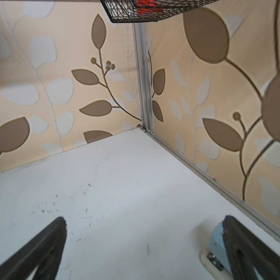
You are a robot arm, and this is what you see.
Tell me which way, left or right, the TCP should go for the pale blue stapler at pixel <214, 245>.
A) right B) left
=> A) right
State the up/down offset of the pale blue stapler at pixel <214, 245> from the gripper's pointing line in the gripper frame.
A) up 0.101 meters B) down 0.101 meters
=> B) down 0.101 meters
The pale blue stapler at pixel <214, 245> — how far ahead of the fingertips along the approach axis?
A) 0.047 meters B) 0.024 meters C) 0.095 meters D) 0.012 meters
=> A) 0.047 meters
